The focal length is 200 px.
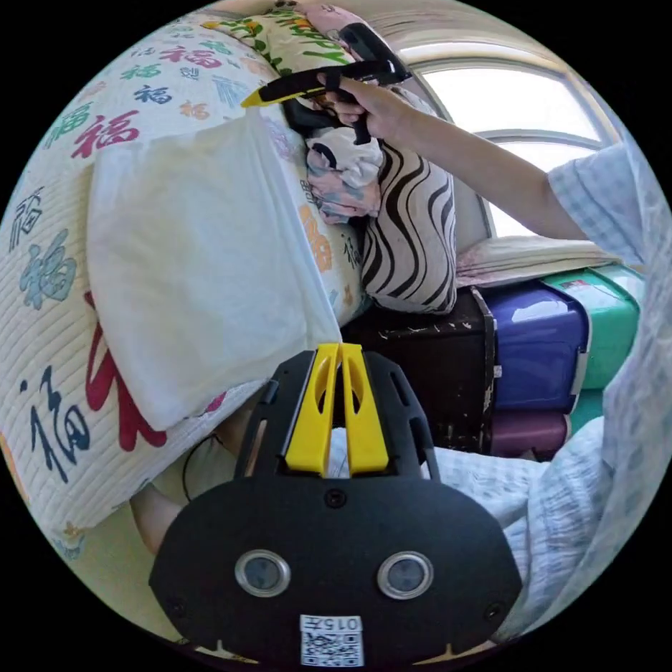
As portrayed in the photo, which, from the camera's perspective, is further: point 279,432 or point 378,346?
point 378,346

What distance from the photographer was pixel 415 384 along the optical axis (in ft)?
1.940

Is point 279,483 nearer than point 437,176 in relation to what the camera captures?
Yes

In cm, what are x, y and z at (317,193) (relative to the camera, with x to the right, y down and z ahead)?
(-4.6, -33.9, 41.4)

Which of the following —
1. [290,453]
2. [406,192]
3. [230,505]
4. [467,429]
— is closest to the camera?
[230,505]

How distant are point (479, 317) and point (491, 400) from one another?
0.253 m

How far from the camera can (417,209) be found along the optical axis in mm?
433

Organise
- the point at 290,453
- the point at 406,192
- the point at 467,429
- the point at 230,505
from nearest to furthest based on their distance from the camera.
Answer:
the point at 230,505
the point at 290,453
the point at 406,192
the point at 467,429

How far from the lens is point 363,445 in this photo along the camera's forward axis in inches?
2.56

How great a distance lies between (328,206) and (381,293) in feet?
0.825

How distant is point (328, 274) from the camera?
42.4 centimetres

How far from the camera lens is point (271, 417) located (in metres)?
0.074

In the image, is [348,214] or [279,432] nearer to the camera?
[279,432]

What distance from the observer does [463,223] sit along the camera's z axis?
754 millimetres

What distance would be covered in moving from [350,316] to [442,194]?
0.458 meters

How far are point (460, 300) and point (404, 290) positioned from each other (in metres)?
0.273

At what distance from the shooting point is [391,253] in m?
0.459

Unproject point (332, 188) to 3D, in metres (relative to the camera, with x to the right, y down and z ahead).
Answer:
(-0.010, -0.356, 0.412)

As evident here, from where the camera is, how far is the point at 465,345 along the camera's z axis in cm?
47.1

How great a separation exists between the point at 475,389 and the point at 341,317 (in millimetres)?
442

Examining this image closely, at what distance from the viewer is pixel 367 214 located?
0.479 m

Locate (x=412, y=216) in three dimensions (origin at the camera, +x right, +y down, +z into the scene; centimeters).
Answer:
(19.1, -30.2, 43.5)

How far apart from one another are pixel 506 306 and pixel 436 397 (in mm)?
419
